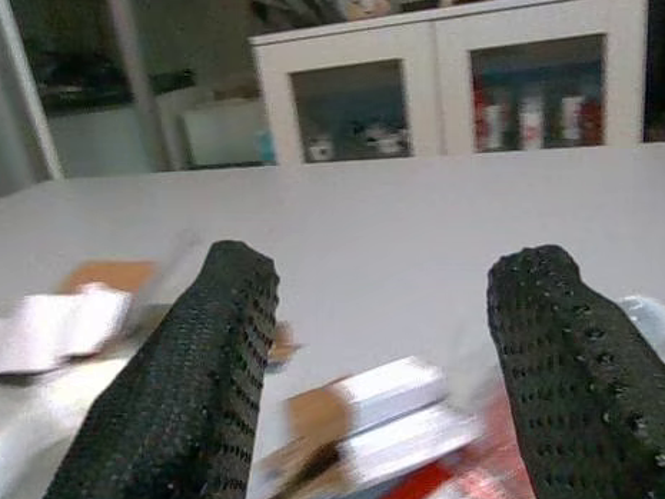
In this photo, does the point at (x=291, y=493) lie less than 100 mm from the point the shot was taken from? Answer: no
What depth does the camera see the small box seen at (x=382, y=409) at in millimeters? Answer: about 262 mm
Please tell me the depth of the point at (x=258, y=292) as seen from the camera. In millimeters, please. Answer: about 90 mm
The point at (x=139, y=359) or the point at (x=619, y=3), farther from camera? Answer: the point at (x=619, y=3)
